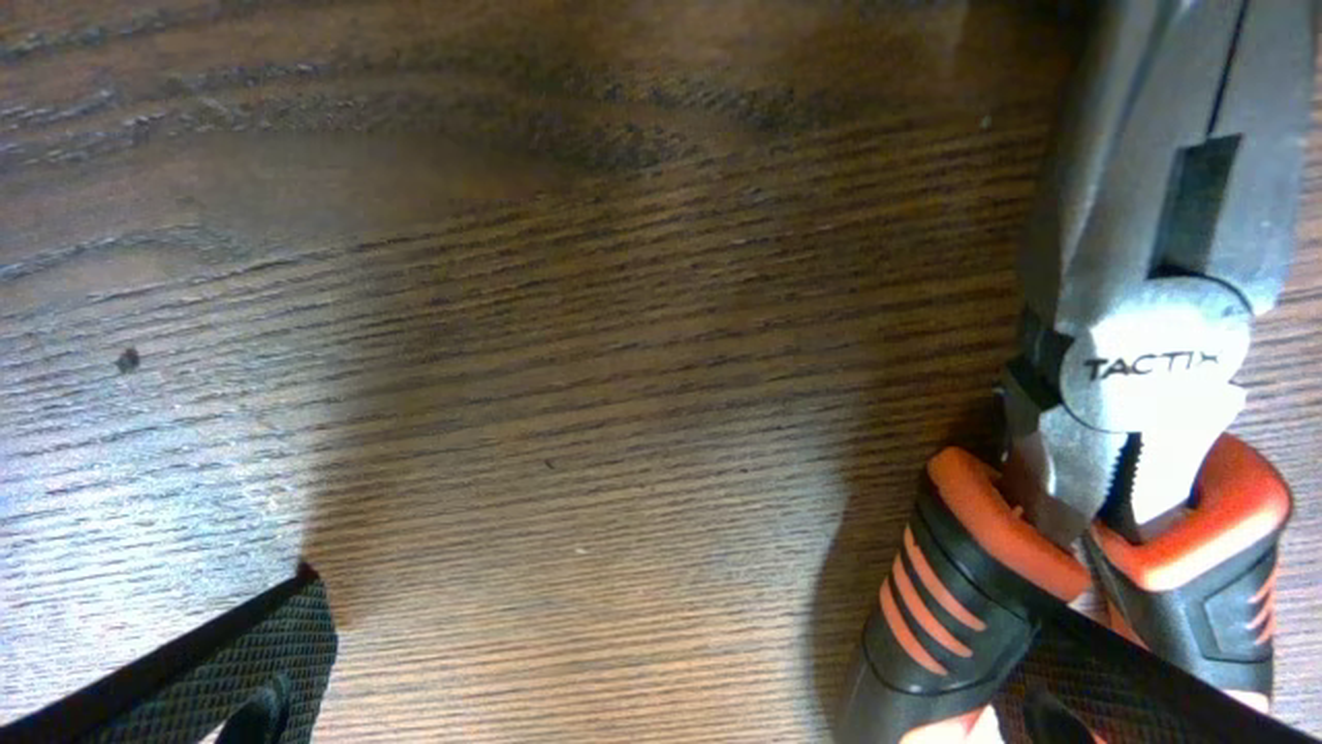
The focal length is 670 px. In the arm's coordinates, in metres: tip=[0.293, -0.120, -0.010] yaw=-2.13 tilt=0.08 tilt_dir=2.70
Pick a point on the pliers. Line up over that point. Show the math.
Pliers: pixel (1159, 240)
Going straight down, the gripper lands at: (653, 603)
Offset right in the image ≈ 0.042 m
Offset up in the image ≈ 0.059 m
Image right, in the arm's axes = (cos(yaw), sin(yaw)) = (cos(-2.13), sin(-2.13)) = (-0.531, -0.848)
Image up, in the arm's axes = (-sin(yaw), cos(yaw)) = (0.848, -0.531)
Move = offset right × image right + offset up × image up = 0.042 × (-0.531, -0.848) + 0.059 × (0.848, -0.531) = (0.028, -0.067) m
Target = tip + move = (0.293, -0.120) + (0.028, -0.067) = (0.321, -0.187) m
Distance to move = √(0.028² + (-0.067)²) = 0.073 m
Lined up to begin with (within 0.02 m)? 0.073 ≥ 0.02, so no
